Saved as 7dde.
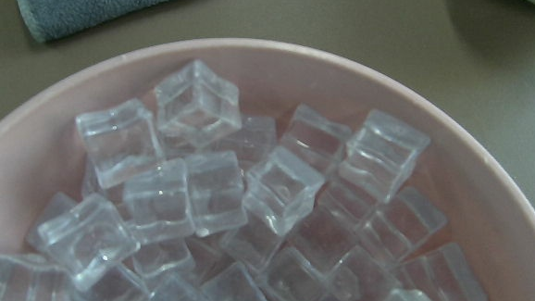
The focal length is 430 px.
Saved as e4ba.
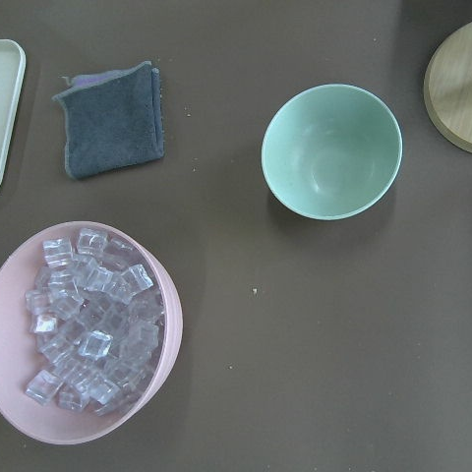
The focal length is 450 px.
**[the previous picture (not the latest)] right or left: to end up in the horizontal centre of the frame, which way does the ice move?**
right

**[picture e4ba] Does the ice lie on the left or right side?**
left

